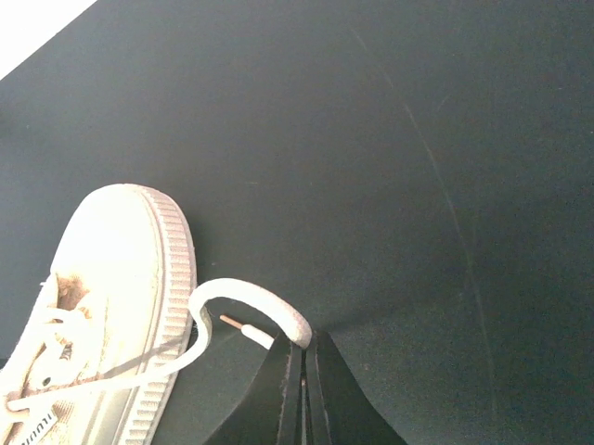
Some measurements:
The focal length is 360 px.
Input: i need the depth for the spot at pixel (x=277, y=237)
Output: Around 20.3 cm.
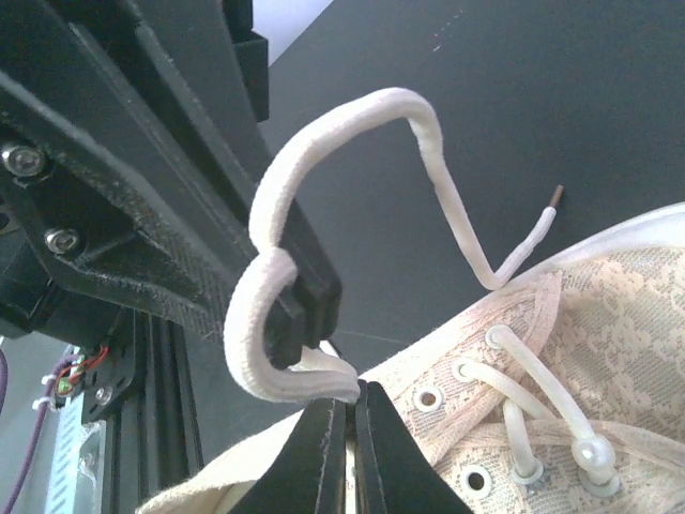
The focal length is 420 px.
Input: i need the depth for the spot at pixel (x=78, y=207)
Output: Around 9.1 cm.
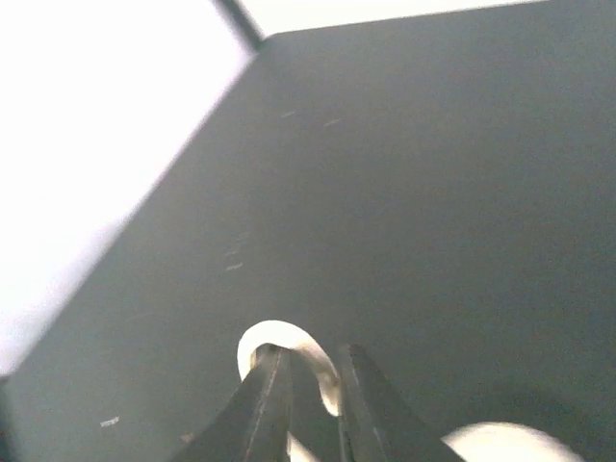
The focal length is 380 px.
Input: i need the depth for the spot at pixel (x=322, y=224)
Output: Around 36.9 cm.
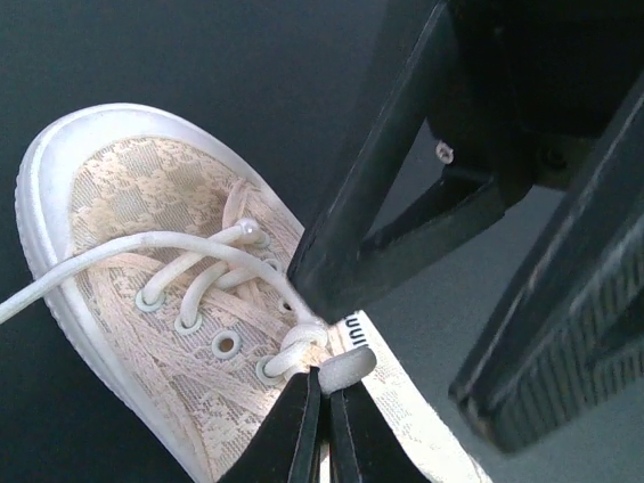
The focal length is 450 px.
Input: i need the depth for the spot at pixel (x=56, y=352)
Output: Around 17.2 cm.
